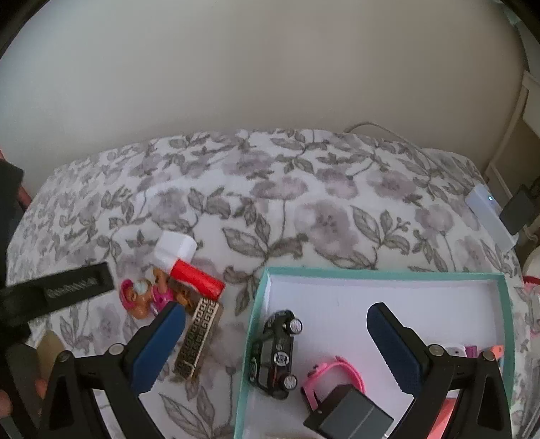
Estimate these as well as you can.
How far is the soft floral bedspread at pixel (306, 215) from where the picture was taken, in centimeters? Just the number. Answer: 24.9
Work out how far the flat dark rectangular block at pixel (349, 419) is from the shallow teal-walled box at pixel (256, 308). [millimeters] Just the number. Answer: 114
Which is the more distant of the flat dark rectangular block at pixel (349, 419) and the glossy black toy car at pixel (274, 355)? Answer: glossy black toy car
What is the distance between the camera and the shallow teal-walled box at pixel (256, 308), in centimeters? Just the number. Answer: 16.9
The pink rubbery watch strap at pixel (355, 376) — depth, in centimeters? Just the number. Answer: 13.3
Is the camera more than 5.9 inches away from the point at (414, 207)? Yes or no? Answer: Yes
